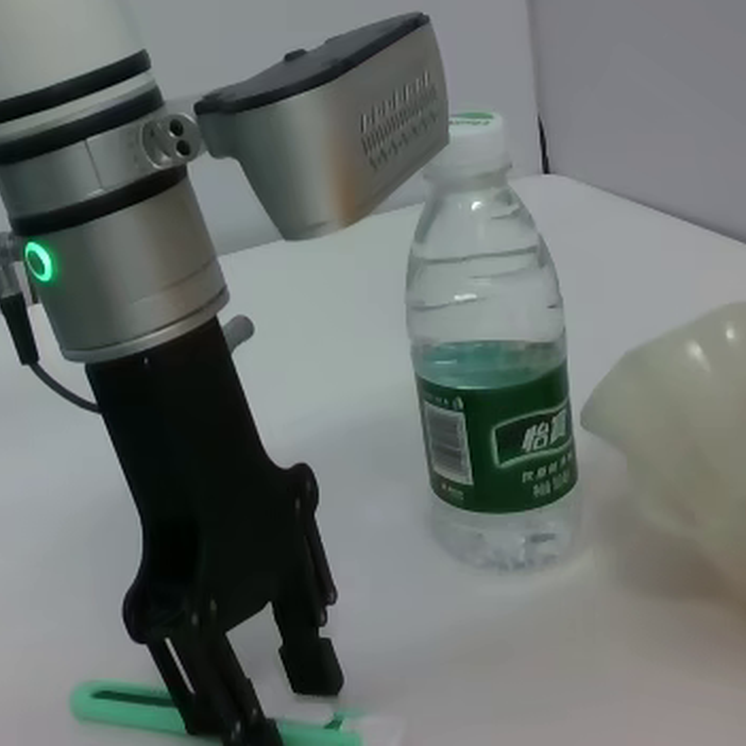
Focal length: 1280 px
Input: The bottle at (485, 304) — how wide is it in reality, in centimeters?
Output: My estimate is 5.8 cm.
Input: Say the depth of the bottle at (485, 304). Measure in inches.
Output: It's 18.9 in away.
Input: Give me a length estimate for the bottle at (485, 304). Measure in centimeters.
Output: Estimated 18.0 cm.
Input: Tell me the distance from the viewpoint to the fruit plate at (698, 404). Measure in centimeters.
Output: Approximately 54.9 cm.
